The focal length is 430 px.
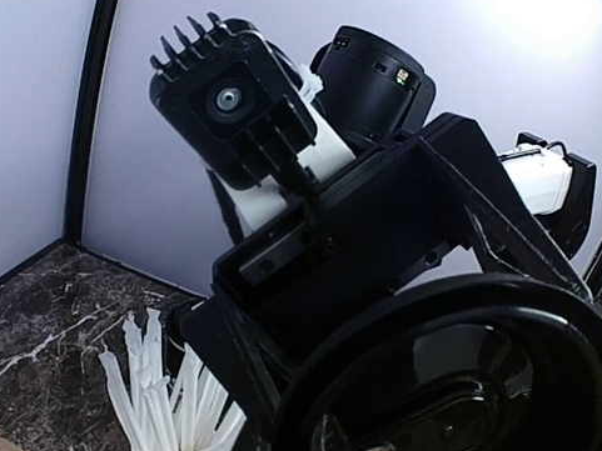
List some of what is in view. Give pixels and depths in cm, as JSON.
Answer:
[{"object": "lid", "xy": [479, 391], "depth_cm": 10.1}]

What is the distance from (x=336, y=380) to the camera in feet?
0.267

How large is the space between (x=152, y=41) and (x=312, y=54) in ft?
0.952

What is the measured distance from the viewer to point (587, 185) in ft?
1.179

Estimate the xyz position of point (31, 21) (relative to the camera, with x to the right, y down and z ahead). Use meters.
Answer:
(-0.408, -0.307, 0.511)

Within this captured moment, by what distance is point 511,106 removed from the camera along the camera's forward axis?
0.629 metres

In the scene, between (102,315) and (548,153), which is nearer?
(548,153)

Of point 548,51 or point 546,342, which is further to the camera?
point 548,51

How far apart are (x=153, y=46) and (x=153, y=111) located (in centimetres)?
12.0

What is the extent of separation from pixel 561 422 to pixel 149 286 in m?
0.733

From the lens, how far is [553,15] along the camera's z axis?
1.842 ft

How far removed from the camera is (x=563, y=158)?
1.225 feet

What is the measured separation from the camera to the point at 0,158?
21.85 inches

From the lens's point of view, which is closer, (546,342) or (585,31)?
(546,342)

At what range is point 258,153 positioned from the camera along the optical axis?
13.3 centimetres

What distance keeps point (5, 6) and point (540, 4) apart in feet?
2.678

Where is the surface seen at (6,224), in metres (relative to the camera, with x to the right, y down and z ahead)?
(-0.502, 0.003, 0.616)

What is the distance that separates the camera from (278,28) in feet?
2.124
